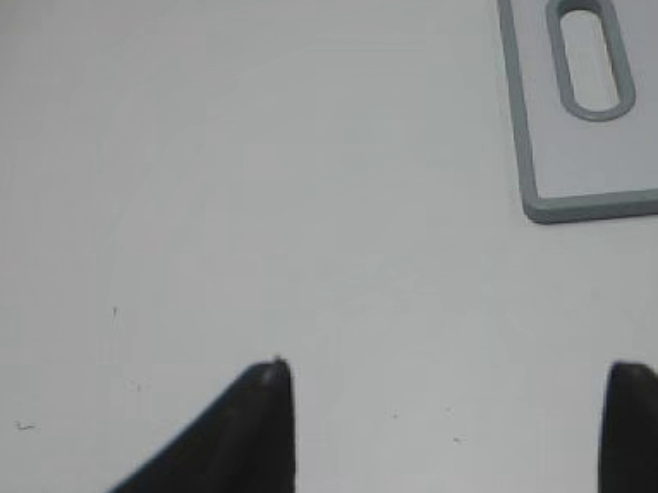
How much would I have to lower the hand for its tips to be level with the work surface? To bring its tips level with the work surface, the hand must descend 21.9 cm.
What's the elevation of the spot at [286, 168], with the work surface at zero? Measured up from the work surface, the spot at [286, 168] is at 0.0 cm.
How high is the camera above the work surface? The lens's height over the work surface is 33.3 cm.
